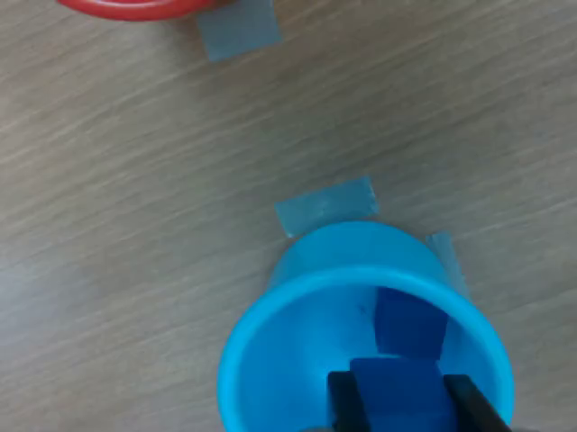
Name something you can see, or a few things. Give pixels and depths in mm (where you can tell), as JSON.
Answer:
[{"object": "blue bin", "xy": [270, 359], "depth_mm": 233}, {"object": "red bin", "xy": [127, 10]}, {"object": "dark-blue cube", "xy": [396, 378]}]

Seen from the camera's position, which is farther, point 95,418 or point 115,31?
point 95,418

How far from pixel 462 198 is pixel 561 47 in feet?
0.226

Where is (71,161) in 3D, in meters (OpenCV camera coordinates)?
(-0.097, -0.025, 0.251)

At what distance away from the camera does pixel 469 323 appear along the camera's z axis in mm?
173

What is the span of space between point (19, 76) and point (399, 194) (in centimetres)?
17.2

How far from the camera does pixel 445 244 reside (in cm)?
24.5

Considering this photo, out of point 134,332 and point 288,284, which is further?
point 134,332

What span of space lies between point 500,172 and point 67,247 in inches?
7.87

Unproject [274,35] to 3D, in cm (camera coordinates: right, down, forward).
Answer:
(-0.5, -7.4, 22.4)

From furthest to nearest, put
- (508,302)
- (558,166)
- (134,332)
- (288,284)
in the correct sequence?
(134,332) → (508,302) → (558,166) → (288,284)

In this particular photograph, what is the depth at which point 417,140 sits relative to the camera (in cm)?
23.1

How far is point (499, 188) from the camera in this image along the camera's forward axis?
0.768 ft

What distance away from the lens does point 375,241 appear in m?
0.212

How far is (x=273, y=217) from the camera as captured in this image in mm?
249

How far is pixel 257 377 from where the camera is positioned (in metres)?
0.218

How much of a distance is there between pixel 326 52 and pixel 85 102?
0.349ft

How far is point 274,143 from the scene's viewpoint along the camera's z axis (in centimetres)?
23.8
